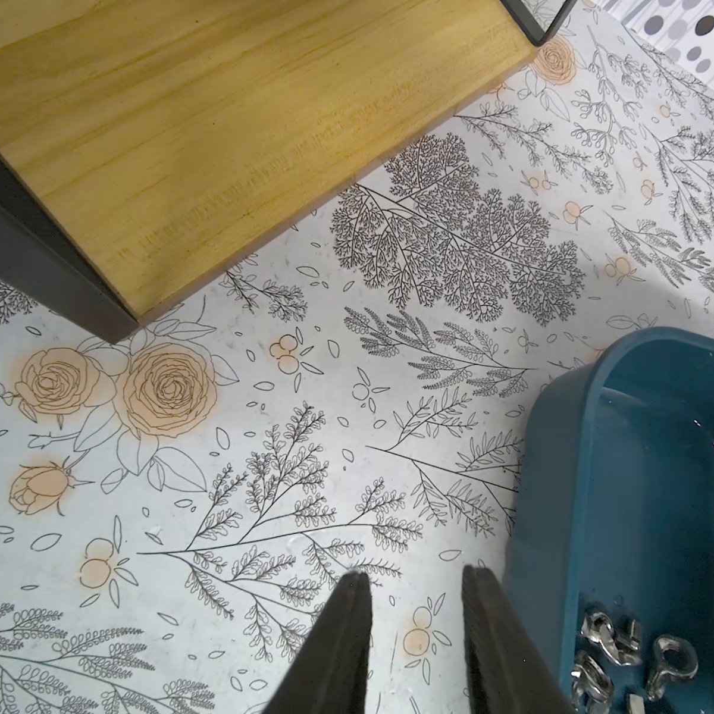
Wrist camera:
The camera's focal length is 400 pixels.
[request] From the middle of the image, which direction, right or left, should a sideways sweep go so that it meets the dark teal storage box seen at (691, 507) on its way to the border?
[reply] right
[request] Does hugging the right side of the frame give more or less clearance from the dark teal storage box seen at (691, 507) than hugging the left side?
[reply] less
